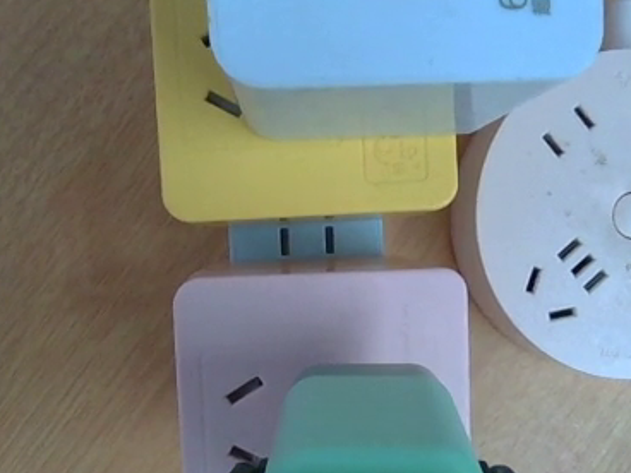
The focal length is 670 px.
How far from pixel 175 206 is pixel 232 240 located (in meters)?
0.03

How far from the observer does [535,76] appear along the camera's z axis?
84 millimetres

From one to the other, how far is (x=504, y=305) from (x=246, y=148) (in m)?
0.10

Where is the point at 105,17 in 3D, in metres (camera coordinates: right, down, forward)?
(-0.065, -0.068, 0.216)

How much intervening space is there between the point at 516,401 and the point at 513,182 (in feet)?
0.26

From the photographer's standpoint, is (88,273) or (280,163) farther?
(88,273)

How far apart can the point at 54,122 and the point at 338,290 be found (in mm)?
127

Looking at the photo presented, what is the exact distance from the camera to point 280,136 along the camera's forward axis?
127 mm

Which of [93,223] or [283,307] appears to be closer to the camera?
[283,307]

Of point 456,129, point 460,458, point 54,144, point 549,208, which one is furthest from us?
point 54,144

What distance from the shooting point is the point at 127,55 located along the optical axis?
0.709ft

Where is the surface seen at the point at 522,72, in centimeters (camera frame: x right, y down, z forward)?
(2.6, -2.1, 8.4)

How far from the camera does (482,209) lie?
19.2 cm

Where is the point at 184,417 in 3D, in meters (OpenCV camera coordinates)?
(-0.025, 0.035, 0.132)

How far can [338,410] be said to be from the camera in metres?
0.09

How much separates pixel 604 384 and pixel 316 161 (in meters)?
0.15

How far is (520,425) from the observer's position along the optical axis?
222 millimetres

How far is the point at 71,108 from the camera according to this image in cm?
21.6

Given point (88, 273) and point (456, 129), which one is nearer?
point (456, 129)

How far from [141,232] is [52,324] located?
0.04 meters

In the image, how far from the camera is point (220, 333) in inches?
5.18

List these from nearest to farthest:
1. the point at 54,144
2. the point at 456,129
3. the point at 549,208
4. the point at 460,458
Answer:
the point at 460,458
the point at 456,129
the point at 549,208
the point at 54,144

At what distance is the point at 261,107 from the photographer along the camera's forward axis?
98mm
